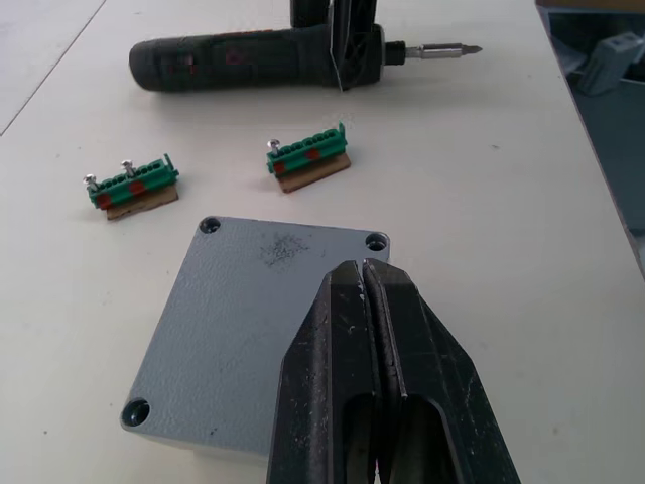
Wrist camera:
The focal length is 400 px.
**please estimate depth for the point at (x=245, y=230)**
Close to 149 mm.

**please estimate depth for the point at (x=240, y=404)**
Close to 113 mm.

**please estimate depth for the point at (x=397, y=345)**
Close to 64 mm.

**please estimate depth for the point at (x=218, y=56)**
Close to 250 mm.

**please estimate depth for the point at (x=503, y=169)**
Close to 229 mm.

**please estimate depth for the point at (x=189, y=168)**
Close to 245 mm.

